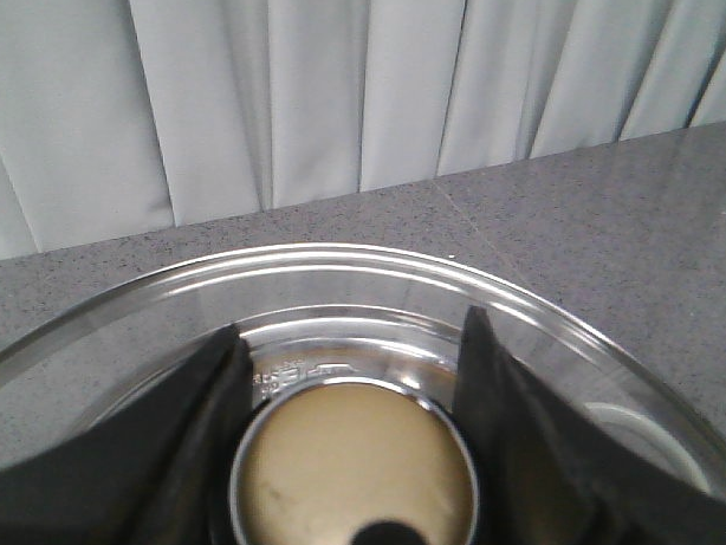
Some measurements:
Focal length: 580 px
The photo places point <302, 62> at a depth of 0.492 meters.
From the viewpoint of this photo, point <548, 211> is 0.603 meters away.
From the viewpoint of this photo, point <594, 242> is 0.564 meters away.
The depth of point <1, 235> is 0.486 meters.
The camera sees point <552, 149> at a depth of 0.693 meters.
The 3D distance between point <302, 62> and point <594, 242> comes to 0.324 meters.
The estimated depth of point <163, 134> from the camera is 0.473 meters.
